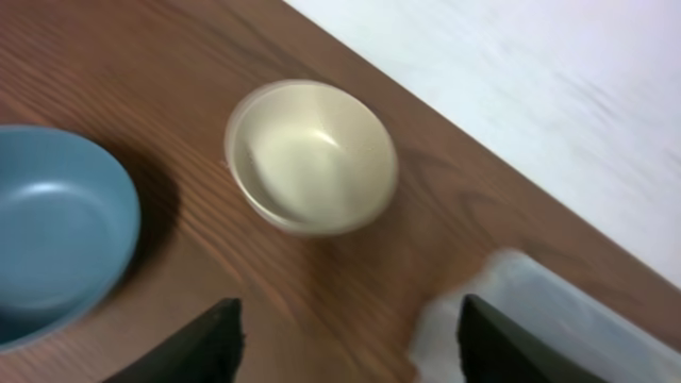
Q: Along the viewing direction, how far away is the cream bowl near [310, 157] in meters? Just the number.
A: 0.415
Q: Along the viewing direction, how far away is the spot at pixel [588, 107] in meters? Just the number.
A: 0.384
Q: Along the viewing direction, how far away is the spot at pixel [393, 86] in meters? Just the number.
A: 0.507
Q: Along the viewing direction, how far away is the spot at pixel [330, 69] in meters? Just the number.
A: 0.486
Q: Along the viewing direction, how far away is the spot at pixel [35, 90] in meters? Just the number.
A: 0.351
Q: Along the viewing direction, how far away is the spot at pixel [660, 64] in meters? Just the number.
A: 0.324
